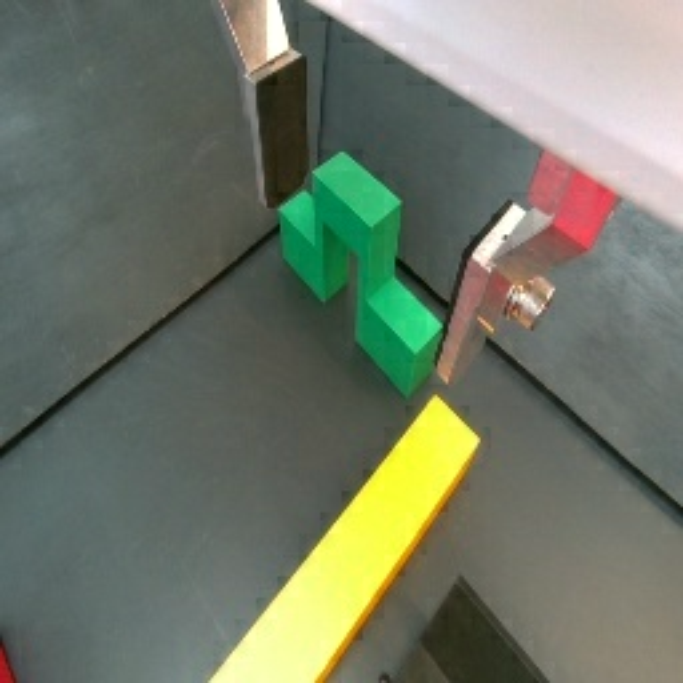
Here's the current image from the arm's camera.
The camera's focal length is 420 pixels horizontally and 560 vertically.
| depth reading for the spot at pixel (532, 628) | 25 centimeters |
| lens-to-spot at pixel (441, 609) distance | 24 centimeters |
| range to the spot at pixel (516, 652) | 22 centimeters |
